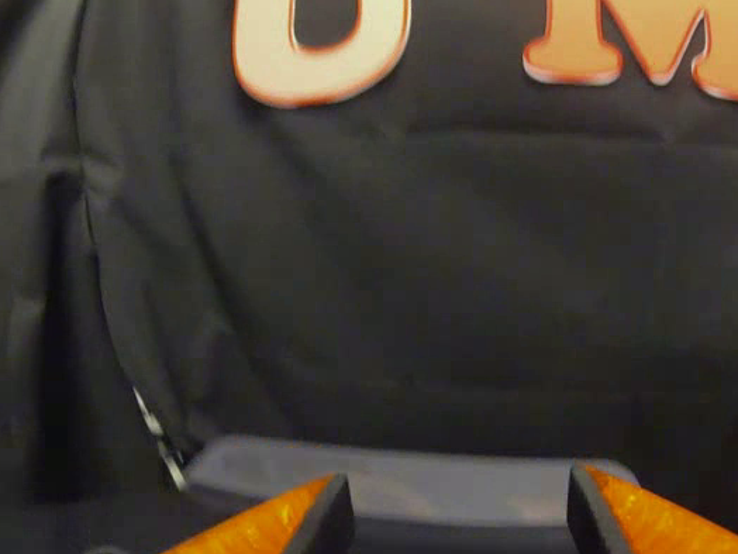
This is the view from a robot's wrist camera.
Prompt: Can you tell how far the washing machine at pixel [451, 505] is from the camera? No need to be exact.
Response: 0.34 m

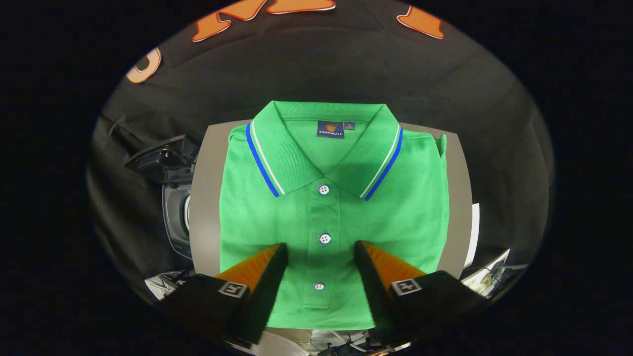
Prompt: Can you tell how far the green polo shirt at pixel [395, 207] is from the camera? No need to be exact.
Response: 0.15 m

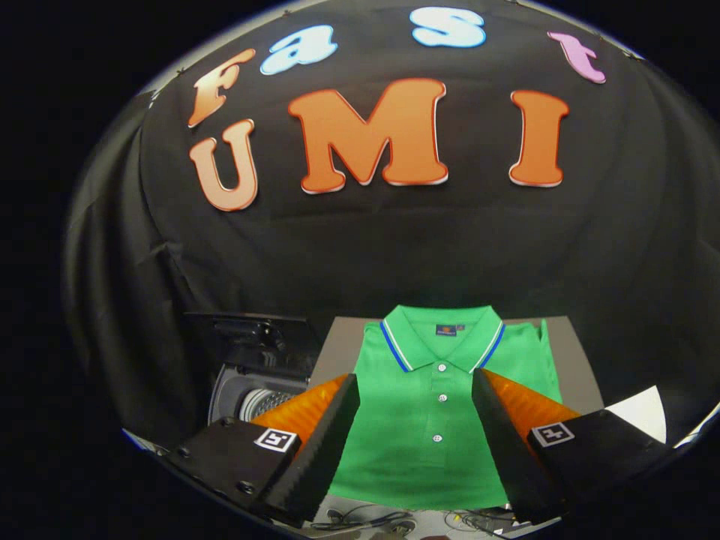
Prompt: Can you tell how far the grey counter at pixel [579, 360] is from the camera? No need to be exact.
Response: 0.23 m

